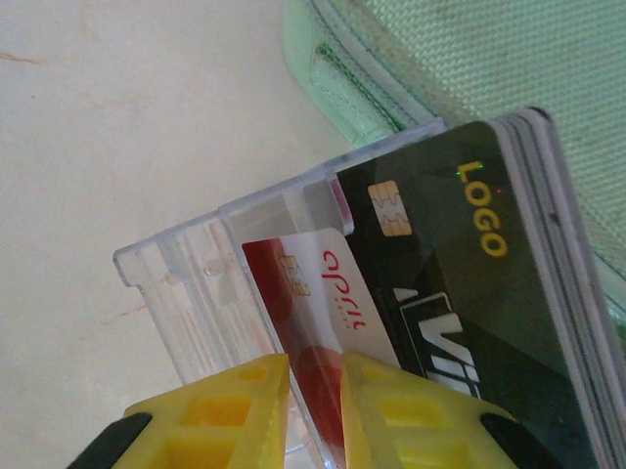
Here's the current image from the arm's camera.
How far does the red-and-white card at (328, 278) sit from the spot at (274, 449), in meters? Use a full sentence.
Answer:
The segment joining the spot at (274, 449) and the red-and-white card at (328, 278) has a length of 0.036 meters.
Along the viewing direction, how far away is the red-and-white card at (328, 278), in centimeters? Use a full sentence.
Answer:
The estimated depth of the red-and-white card at (328, 278) from the camera is 8.7 centimeters.
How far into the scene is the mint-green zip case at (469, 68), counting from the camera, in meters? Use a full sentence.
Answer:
The camera sees the mint-green zip case at (469, 68) at a depth of 0.078 meters.
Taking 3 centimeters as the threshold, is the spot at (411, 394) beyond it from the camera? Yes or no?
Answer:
yes
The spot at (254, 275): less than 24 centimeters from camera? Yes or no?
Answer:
yes
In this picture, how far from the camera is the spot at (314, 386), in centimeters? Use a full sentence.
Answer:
From where the picture was taken, the spot at (314, 386) is about 11.1 centimeters away.
